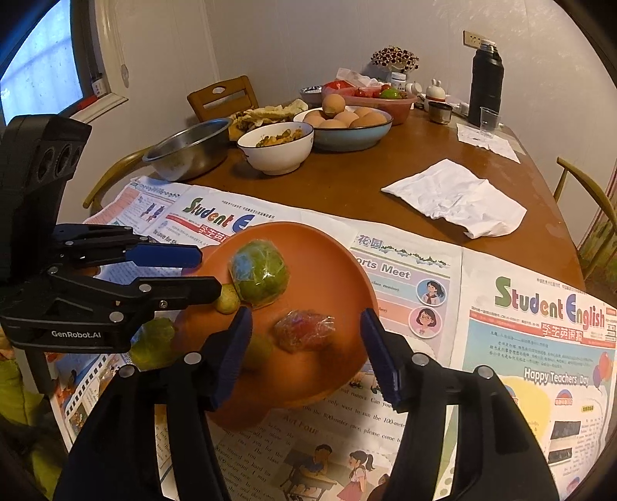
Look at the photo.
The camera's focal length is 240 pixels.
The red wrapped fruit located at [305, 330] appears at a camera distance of 135 millimetres.
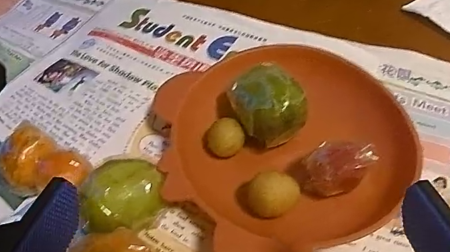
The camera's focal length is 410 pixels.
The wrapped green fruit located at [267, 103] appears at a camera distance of 230 millimetres.
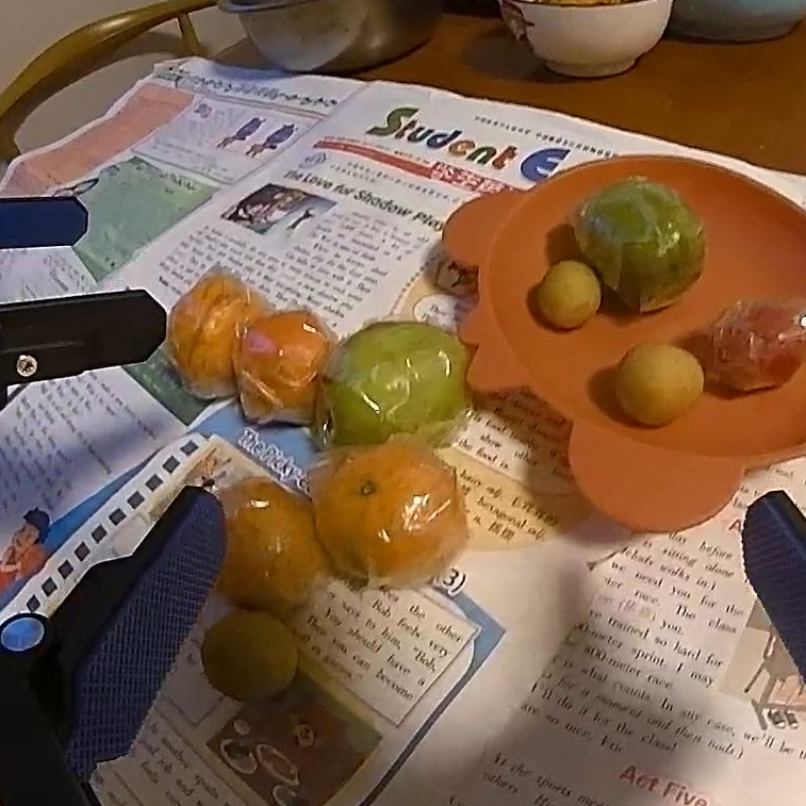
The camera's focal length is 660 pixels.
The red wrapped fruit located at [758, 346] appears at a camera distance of 186 millimetres.
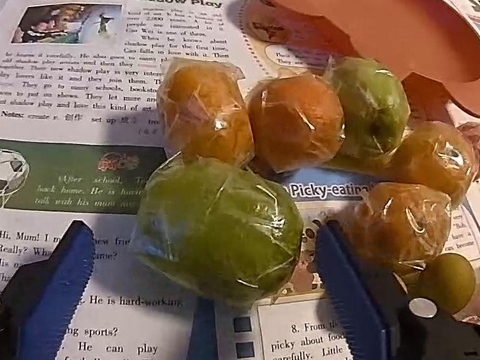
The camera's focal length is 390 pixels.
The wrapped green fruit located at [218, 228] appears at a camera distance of 110 millimetres.
